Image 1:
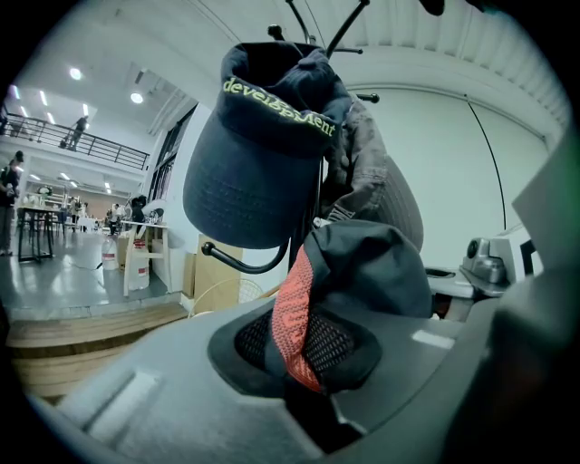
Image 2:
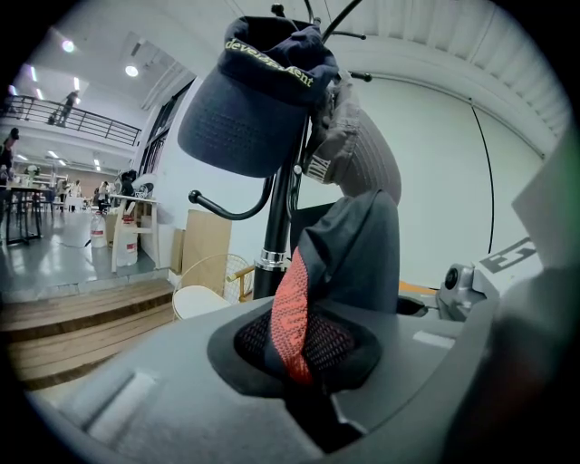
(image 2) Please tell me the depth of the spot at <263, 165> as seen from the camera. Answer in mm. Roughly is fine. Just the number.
122
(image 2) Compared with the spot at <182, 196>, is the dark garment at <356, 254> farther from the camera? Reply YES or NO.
NO
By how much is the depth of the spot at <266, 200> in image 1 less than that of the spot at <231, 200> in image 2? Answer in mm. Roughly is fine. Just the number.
963
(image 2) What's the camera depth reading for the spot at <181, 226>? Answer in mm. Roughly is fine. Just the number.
1270
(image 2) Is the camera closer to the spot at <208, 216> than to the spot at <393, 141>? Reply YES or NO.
NO
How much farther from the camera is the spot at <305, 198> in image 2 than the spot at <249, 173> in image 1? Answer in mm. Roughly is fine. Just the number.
948
